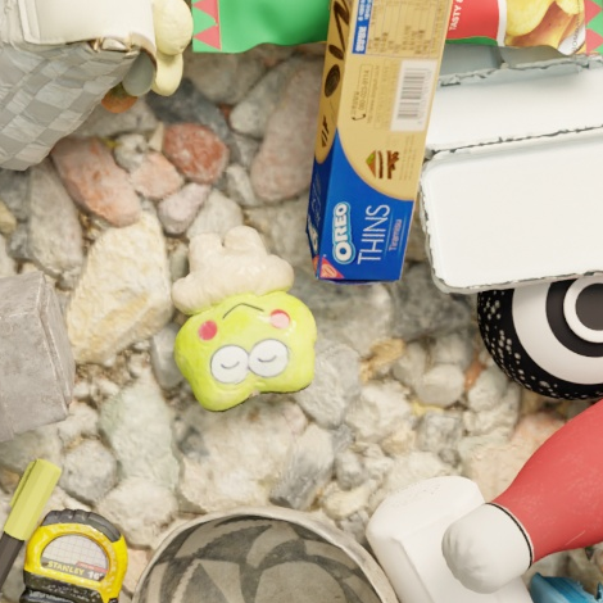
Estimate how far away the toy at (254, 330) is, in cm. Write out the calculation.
Edge pixels: (235, 226), (235, 406)
Physical span ~ 11.5 cm
Span in the image = 406 - 226 = 180 px
Focal length ~ 1180 px
Distance from the camera = focal length * physical span / span in the image = 1180 * 11.5 / 180 = 75.4 cm
